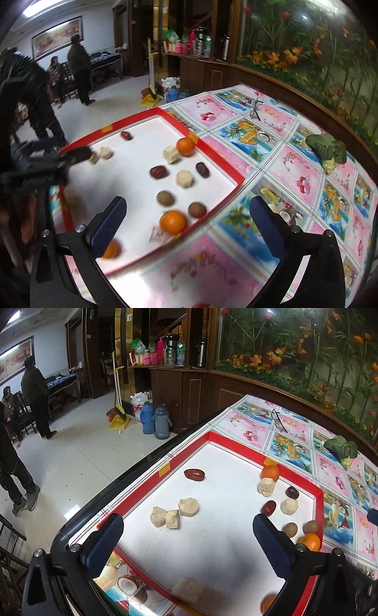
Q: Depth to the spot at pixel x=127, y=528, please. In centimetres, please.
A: 16.5 cm
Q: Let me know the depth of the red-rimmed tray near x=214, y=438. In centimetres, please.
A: 28.9 cm
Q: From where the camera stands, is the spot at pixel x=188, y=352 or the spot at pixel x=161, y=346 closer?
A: The spot at pixel x=188, y=352
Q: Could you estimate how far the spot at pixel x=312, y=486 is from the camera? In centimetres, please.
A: 20.8 cm
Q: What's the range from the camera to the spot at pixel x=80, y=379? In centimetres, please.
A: 247.0 cm
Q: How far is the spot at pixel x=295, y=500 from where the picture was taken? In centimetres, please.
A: 18.6 cm
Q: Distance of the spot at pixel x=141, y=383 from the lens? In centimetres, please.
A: 168.9 cm
